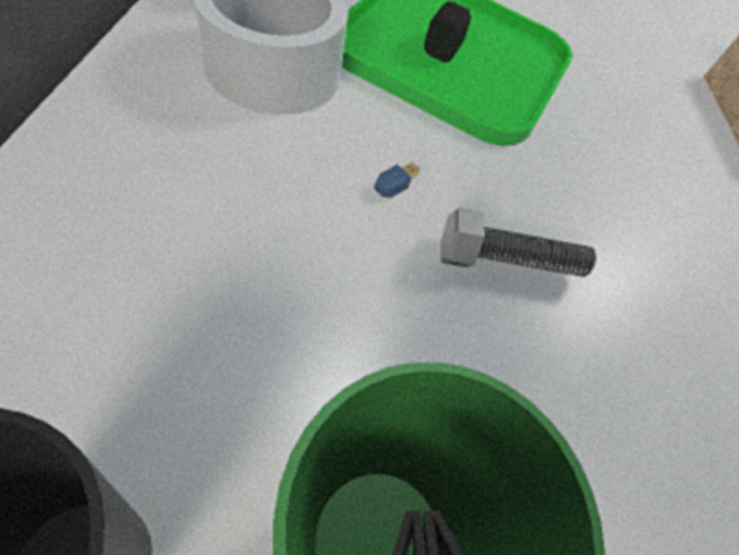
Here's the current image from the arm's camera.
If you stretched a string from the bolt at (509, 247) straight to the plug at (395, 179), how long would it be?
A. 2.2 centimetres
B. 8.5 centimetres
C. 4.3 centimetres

B. 8.5 centimetres

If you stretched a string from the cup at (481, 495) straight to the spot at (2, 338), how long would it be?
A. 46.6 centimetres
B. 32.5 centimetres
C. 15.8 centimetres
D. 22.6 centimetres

D. 22.6 centimetres

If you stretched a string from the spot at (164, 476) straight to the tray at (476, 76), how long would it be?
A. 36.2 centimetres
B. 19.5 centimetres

A. 36.2 centimetres

